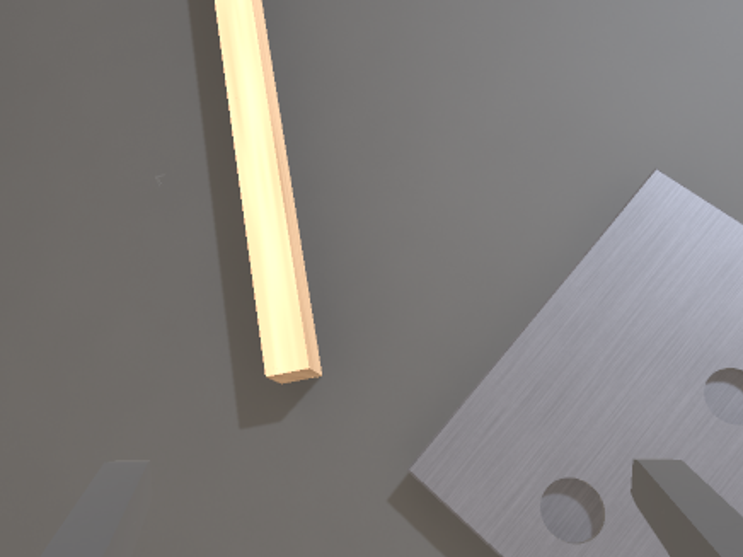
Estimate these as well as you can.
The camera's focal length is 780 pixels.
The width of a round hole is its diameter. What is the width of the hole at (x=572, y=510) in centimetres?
Approx. 1.2 cm
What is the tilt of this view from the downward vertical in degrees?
Approx. 16°
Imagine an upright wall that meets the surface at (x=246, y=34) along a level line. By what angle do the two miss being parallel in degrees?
Approx. 89°
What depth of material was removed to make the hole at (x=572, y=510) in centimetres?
Approx. 0.4 cm
